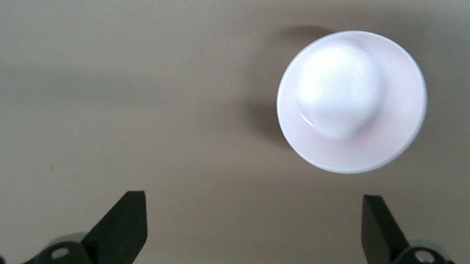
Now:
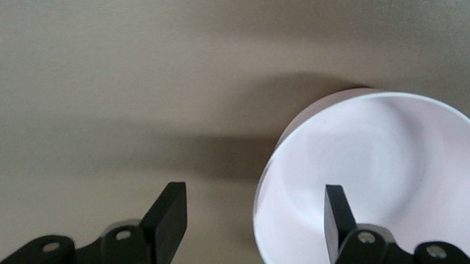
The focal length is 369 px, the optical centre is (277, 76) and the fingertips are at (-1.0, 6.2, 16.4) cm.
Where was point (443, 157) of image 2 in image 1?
[396, 83]
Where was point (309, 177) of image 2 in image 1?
[312, 96]
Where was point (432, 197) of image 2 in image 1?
[389, 109]
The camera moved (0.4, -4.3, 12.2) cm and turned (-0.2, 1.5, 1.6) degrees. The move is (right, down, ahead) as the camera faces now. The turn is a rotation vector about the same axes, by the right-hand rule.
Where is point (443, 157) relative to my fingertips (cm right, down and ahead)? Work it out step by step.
Same point in image 1: (396, 83)
Lens distortion: small
Without the rotation = (396, 83) rotated by (0.2, -1.5, -1.6) degrees = (386, 78)
Parallax in y = 78 − 157 = -79 px
Pixels from centre = 78 − 76 = 2 px
Depth = (focal length × move down − pixels from centre × move ahead) / parallax = (369 × (-4.3) − 2 × 12.2) / (-79) = (-1586.7 − 24.4) / (-79) = -1611.1 / (-79) = 20.4 cm
Right of the camera = (x − centre x) × depth / focal length = (443 − 277) × 20.4 / 369 = 9.2 cm
Down from the camera = (y − centre y) × depth / focal length = (157 − 76) × 20.4 / 369 = 4.5 cm
From the fingertips = (right, down, depth) − fingertips = (9.2, 4.5, 20.4) − (-1.0, 6.2, 16.4) = (10.2, -1.7, 4.0) cm
Between the fingers? no
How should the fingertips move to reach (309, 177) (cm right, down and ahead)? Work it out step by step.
Same point in image 1: (312, 96)
Lens distortion: small
Without the rotation = (312, 96) rotated by (0.2, -1.5, -1.6) degrees = (303, 94)
Parallax in y = 94 − 177 = -83 px
Pixels from centre = 94 − 76 = 18 px
Depth = (focal length × move down − pixels from centre × move ahead) / parallax = (369 × (-4.3) − 18 × 12.2) / (-83) = (-1586.7 − 219.6) / (-83) = -1806.3 / (-83) = 21.8 cm
Right of the camera = (x − centre x) × depth / focal length = (309 − 277) × 21.8 / 369 = 1.9 cm
Down from the camera = (y − centre y) × depth / focal length = (177 − 76) × 21.8 / 369 = 6.0 cm
From the fingertips = (right, down, depth) − fingertips = (1.9, 6.0, 21.8) − (-1.0, 6.2, 16.4) = (2.9, -0.2, 5.4) cm
Between the fingers? no
